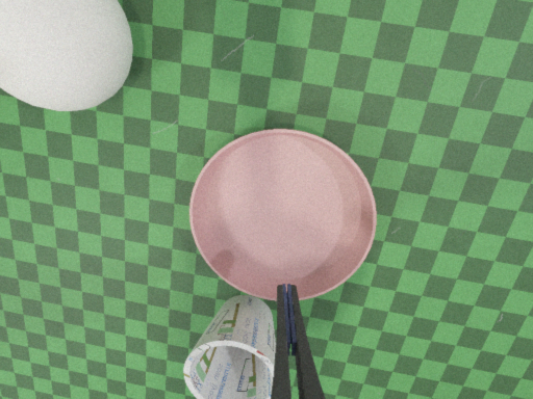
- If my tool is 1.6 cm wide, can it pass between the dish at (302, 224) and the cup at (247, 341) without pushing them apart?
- no
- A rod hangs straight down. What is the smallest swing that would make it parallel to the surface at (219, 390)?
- 9 degrees
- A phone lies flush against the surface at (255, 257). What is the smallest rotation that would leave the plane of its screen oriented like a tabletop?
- 0 degrees
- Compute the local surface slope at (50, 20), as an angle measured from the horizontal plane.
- 36 degrees
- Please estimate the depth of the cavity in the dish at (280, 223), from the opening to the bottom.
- 1.4 cm
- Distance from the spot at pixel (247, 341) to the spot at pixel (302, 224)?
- 6.3 cm
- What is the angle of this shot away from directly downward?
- 21 degrees
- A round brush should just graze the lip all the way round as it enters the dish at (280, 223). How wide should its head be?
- 8.8 cm
